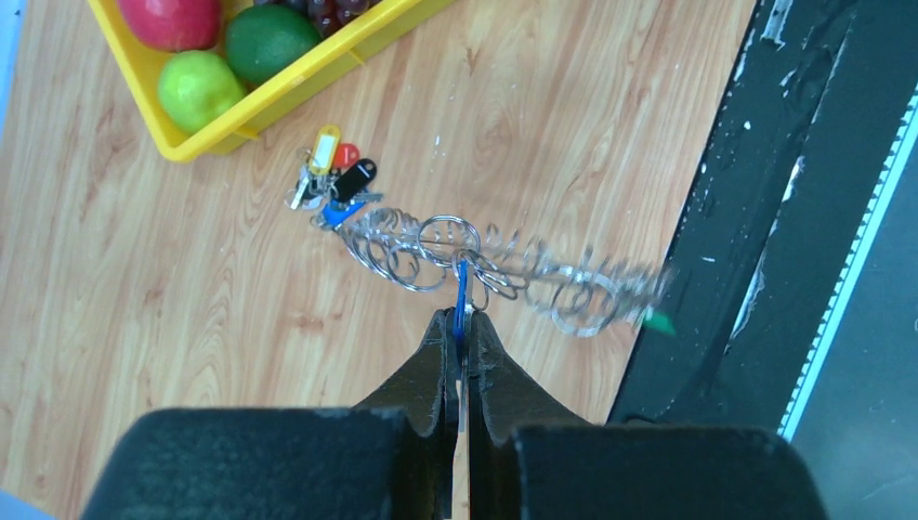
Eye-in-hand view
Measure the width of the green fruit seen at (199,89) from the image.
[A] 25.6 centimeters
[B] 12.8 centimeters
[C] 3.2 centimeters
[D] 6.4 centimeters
D
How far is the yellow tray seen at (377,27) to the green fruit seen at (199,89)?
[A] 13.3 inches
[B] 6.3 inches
B
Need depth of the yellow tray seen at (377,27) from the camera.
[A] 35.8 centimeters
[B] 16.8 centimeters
A
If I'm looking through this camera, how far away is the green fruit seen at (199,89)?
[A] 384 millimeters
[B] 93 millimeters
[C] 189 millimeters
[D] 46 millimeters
A
